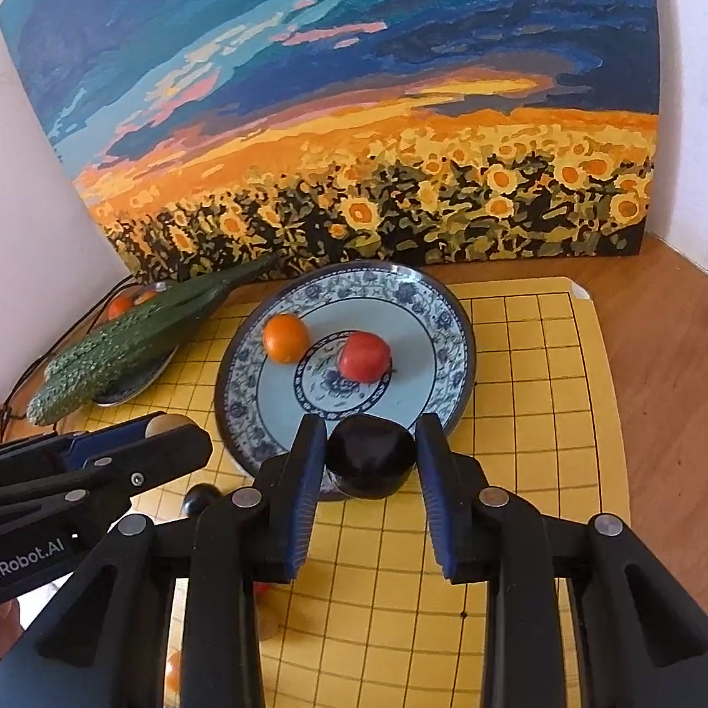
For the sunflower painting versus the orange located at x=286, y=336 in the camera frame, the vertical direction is up.
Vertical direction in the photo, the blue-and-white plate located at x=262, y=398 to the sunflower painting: up.
